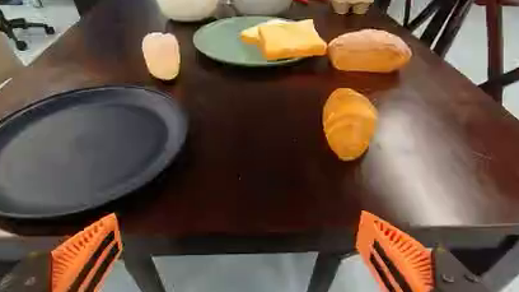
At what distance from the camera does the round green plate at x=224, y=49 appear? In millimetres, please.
596 millimetres
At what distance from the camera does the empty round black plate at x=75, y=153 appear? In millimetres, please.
364 millimetres
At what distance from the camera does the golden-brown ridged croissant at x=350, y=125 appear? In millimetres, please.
352 millimetres
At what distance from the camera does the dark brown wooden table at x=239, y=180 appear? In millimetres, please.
331 millimetres
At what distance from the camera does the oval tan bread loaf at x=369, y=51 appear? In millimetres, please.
504 millimetres
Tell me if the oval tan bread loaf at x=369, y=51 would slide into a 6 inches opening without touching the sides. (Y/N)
Y
